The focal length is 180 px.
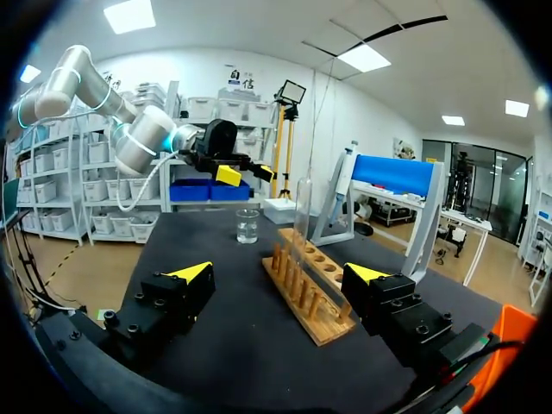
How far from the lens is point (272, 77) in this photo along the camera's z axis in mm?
2244

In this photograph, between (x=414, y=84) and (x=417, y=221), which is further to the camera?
(x=414, y=84)

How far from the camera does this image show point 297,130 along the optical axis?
102.20 inches

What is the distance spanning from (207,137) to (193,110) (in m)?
1.599

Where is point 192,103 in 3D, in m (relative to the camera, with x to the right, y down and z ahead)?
(-0.873, -0.986, 1.483)

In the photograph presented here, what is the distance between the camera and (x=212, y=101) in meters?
1.558

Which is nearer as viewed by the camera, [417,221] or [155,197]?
[417,221]

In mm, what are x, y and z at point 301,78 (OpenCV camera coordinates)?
(345, -1969, 2415)

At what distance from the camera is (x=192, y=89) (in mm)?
1857

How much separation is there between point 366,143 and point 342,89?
119.3 cm

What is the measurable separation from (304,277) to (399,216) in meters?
3.515

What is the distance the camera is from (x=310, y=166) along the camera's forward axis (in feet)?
9.065

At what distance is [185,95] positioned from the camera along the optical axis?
72.37 inches

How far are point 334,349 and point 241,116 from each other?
2.021 metres

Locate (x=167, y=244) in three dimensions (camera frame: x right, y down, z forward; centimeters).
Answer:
(-30.9, 11.9, 42.4)

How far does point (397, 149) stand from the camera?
147.03 inches

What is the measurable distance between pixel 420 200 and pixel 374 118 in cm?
254.6

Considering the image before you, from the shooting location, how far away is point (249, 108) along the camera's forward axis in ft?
5.796

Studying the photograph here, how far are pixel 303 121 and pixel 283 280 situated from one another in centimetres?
268.5

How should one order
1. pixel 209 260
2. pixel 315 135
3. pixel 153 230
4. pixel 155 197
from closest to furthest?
pixel 209 260 → pixel 153 230 → pixel 155 197 → pixel 315 135

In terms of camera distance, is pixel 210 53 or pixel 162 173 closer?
pixel 162 173

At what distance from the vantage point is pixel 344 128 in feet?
9.691

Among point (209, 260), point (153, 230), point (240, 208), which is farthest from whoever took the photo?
point (240, 208)
